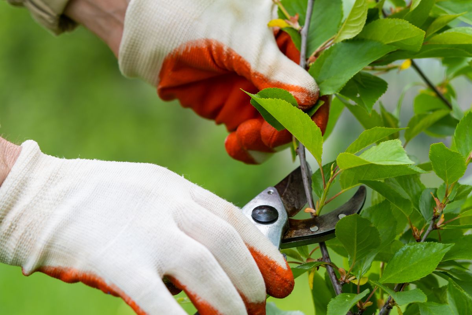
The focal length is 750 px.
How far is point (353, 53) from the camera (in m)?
0.50
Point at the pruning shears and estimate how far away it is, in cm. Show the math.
Pixel: (289, 205)
Opposite edges: (243, 212), (358, 212)
Size in the image = 358 − 243 = 115 px
Physical size ≈ 7.8 cm
Depth = focal length × physical size / size in the image = 750 × 7.8 / 115 = 50.9 cm
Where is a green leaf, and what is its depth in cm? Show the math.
Pixel: (344, 63)
Opposite edges: (315, 80), (391, 45)
Size in the image = √((391 − 315)² + (80 − 45)²) = 84 px
Physical size ≈ 5.6 cm
Depth = focal length × physical size / size in the image = 750 × 5.6 / 84 = 50.0 cm
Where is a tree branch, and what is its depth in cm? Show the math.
Pixel: (430, 84)
Opposite edges: (411, 59), (451, 108)
Size in the image = √((451 − 411)² + (108 − 59)²) = 63 px
Physical size ≈ 5.2 cm
Depth = focal length × physical size / size in the image = 750 × 5.2 / 63 = 61.9 cm
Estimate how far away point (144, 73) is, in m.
0.66
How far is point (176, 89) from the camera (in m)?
0.68
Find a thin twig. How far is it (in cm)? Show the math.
Pixel: (330, 270)
Opposite edges: (321, 241), (347, 314)
Size in the image = √((347 − 321)² + (314 − 241)²) = 77 px
Physical size ≈ 4.8 cm
Depth = focal length × physical size / size in the image = 750 × 4.8 / 77 = 46.8 cm
